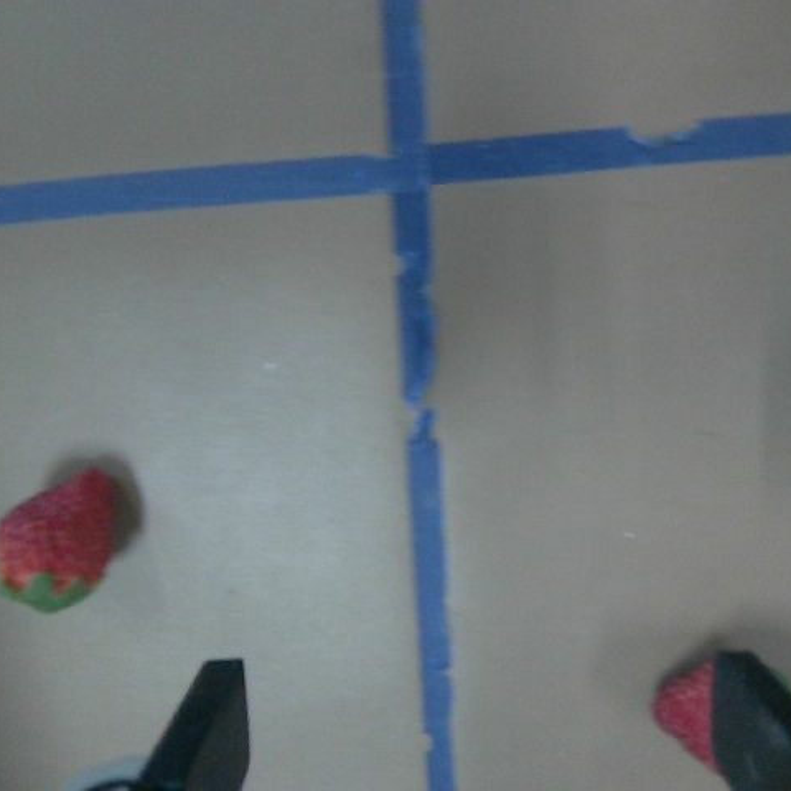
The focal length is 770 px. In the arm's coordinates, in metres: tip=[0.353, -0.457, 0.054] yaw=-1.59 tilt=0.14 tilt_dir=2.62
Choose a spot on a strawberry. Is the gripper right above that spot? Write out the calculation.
Strawberry: at (53, 542)
Where the gripper would land: (474, 551)
Error right in the image ≈ -0.113 m
Error up in the image ≈ 0.010 m
Image right, in the arm's axes = (cos(yaw), sin(yaw)) = (cos(-1.59), sin(-1.59)) = (-0.019, -1.000)
Image up, in the arm's axes = (-sin(yaw), cos(yaw)) = (1.000, -0.019)
Move = error right · image right + error up · image up = -0.113 · (-0.019, -1.000) + 0.010 · (1.000, -0.019) = (0.012, 0.113) m
New position = tip + move = (0.353, -0.457) + (0.012, 0.113) = (0.365, -0.344) m
Distance to move = √(0.012² + 0.113²) = 0.114 m
Lined up (within 0.02 m)? 0.114 ≥ 0.02, so no
